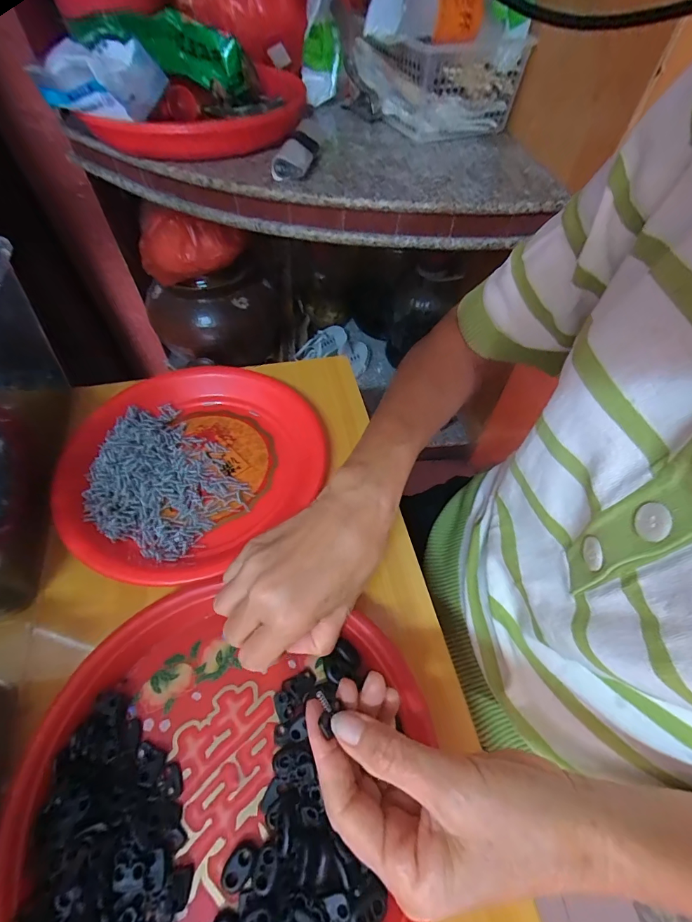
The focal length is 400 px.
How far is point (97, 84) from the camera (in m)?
0.462
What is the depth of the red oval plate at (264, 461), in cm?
37.1
